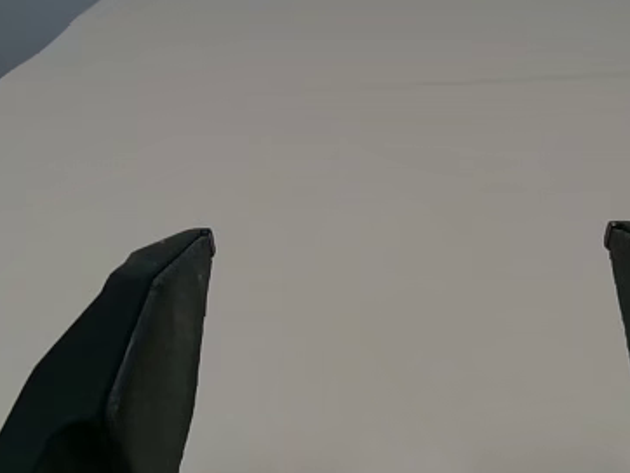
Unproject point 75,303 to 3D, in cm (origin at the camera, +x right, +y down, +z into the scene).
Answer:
(-9.2, 2.6, 27.4)

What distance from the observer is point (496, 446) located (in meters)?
0.199

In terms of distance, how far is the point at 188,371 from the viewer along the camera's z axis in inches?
4.32

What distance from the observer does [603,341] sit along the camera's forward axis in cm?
23.4

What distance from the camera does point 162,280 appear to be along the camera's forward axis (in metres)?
0.102

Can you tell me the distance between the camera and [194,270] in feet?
0.379

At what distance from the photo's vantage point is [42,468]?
7.4 cm

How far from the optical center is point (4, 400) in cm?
23.1

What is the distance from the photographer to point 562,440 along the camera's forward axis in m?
0.199

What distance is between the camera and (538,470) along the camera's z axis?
7.50 inches
